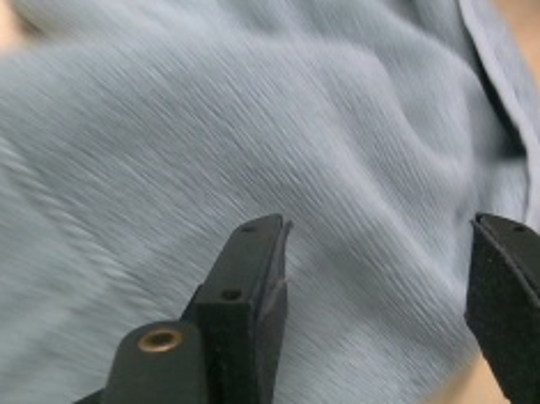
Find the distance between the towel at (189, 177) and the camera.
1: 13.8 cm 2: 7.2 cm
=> 1: 13.8 cm
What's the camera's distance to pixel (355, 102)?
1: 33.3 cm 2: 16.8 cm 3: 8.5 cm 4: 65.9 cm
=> 2: 16.8 cm
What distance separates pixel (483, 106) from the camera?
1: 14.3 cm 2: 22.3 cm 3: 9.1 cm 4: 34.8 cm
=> 2: 22.3 cm
